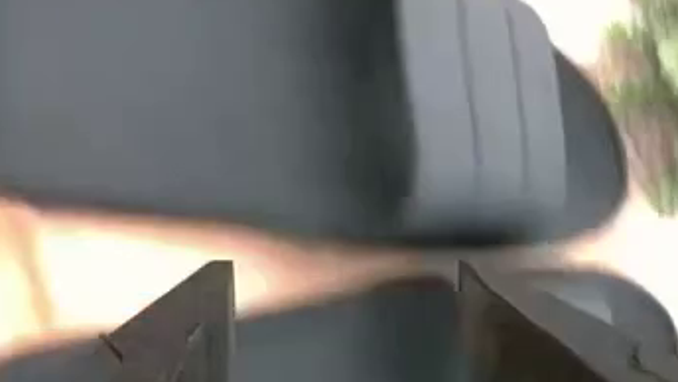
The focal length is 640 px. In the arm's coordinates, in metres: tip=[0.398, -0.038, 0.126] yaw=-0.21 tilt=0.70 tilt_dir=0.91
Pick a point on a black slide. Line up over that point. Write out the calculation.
Black slide: pixel (322, 91)
Going straight down, the gripper lands at: (241, 304)
Offset right in the image ≈ 0.022 m
Offset up in the image ≈ 0.062 m
Image right, in the arm's axes = (cos(yaw), sin(yaw)) = (cos(-0.21), sin(-0.21)) = (0.978, -0.208)
Image up, in the arm's axes = (-sin(yaw), cos(yaw)) = (0.208, 0.978)
Move = offset right × image right + offset up × image up = 0.022 × (0.978, -0.208) + 0.062 × (0.208, 0.978) = (0.034, 0.056) m
New position = tip + move = (0.398, -0.038) + (0.034, 0.056) = (0.432, 0.018) m
Length of the move = √(0.034² + 0.056²) = 0.066 m
Lined up already (within 0.02 m)? 0.066 ≥ 0.02, so no
